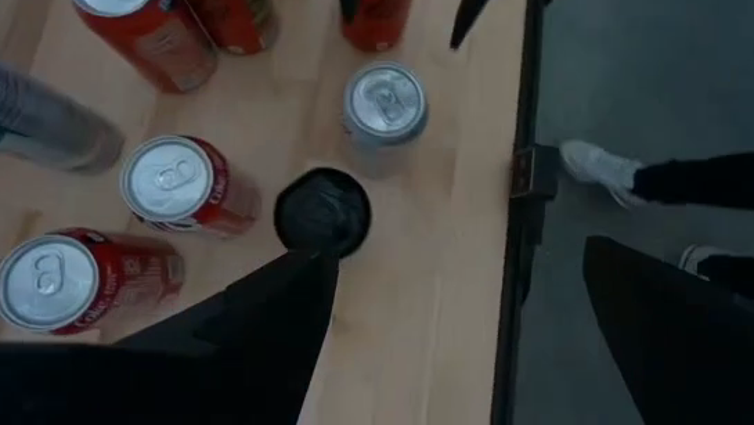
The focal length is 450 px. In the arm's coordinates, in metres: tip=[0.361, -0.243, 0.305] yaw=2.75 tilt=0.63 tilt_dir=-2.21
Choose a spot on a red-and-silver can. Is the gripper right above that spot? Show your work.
Red-and-silver can: pixel (130, 4)
Spot straight below the gripper: (375, 289)
Gap right in the image: about -0.176 m
Gap up in the image: about 0.179 m
Image right, in the arm's axes = (cos(yaw), sin(yaw)) = (cos(2.75), sin(2.75)) = (-0.924, 0.382)
Image up, in the arm's axes = (-sin(yaw), cos(yaw)) = (-0.382, -0.924)
Move = gap right * image right + gap up * image up = -0.176 * (-0.924, 0.382) + 0.179 * (-0.382, -0.924) = (0.094, -0.233) m
Target = tip + move = (0.361, -0.243) + (0.094, -0.233) = (0.455, -0.476) m
Length of the move = sqrt(0.094^2 + (-0.233)^2) = 0.251 m
Lined up (within 0.02 m)? 0.251 >= 0.02, so no
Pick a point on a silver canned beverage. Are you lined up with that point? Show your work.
Silver canned beverage: pixel (38, 126)
Spot straight below the gripper: (375, 289)
Gap right in the image: about -0.232 m
Gap up in the image: about 0.101 m
Image right, in the arm's axes = (cos(yaw), sin(yaw)) = (cos(2.75), sin(2.75)) = (-0.924, 0.382)
Image up, in the arm's axes = (-sin(yaw), cos(yaw)) = (-0.382, -0.924)
Move = gap right * image right + gap up * image up = -0.232 * (-0.924, 0.382) + 0.101 * (-0.382, -0.924) = (0.176, -0.182) m
Target = tip + move = (0.361, -0.243) + (0.176, -0.182) = (0.537, -0.425) m
Length of the move = sqrt(0.176^2 + (-0.182)^2) = 0.253 m
Lined up (within 0.02 m)? 0.253 >= 0.02, so no
